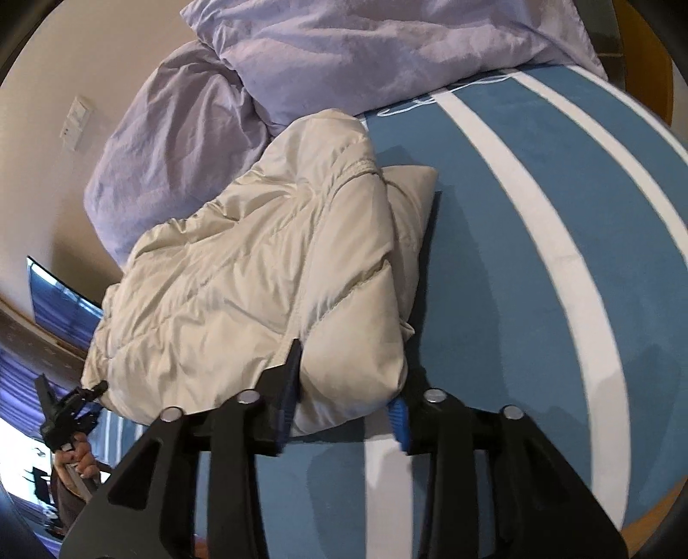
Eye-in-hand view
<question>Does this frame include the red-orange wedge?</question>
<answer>nope</answer>
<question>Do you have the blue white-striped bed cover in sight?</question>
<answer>yep</answer>
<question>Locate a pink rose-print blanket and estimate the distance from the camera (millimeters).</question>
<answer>no pink rose-print blanket in view</answer>
